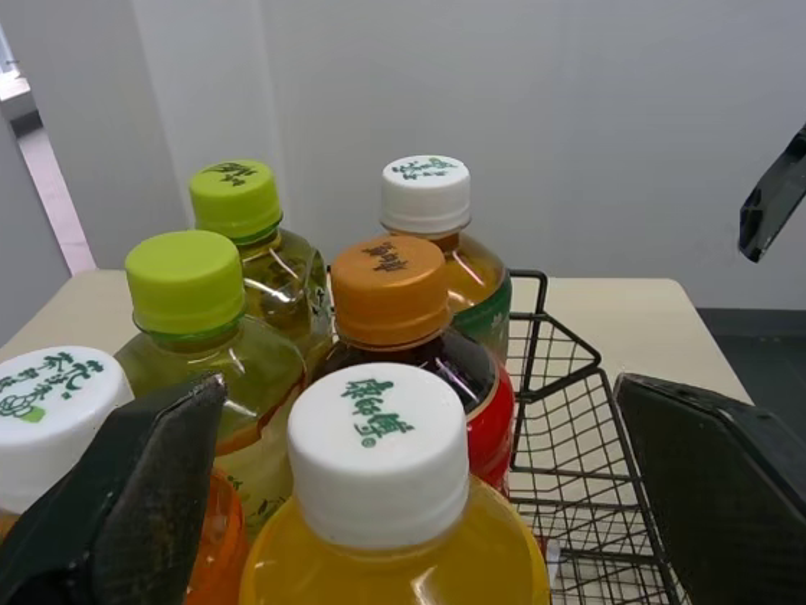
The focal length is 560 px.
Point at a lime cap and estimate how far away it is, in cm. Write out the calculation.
Position in the image: (184, 272)
Opposite edges: (130, 290), (241, 274)
Span in pixels = sqrt((241 - 130)^2 + (290 - 274)^2) = 112 px
Real span ≈ 3.0 cm
Distance from the camera = focal length * real span / span in pixels = 560 * 3.0 / 112 = 15.0 cm
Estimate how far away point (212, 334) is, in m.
0.155
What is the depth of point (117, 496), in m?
0.061
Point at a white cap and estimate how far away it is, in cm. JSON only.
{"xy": [28, 417], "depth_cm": 10.0}
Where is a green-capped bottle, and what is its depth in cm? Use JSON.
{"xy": [235, 196], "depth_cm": 19.7}
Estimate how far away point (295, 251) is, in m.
0.229
